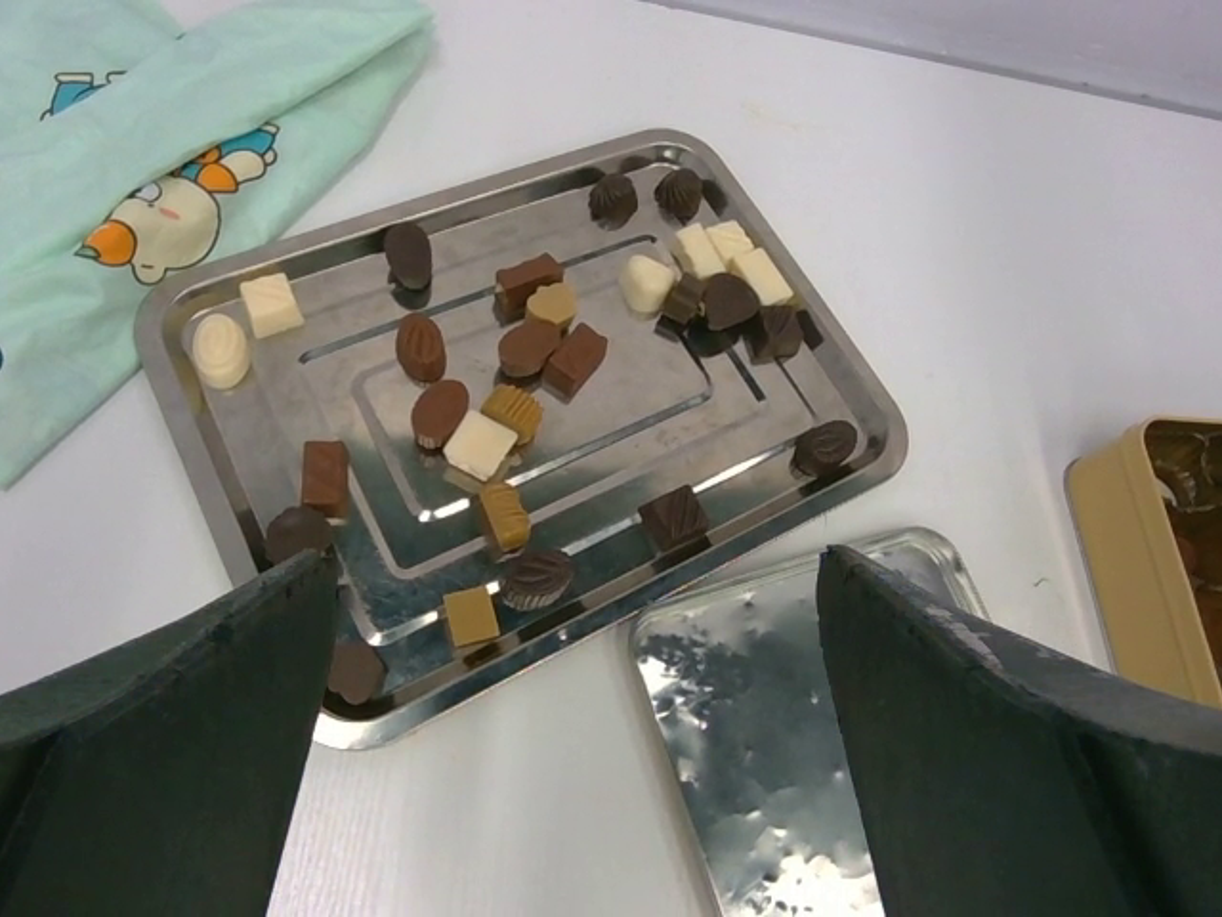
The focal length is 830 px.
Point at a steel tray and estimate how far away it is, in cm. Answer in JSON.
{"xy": [688, 415], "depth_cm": 44.3}
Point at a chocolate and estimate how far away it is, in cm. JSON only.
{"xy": [419, 344], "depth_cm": 41.9}
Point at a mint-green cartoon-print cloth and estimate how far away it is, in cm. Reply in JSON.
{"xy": [130, 148], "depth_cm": 40.9}
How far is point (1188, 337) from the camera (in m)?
0.53
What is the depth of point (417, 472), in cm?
40.5
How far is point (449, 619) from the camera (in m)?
0.36
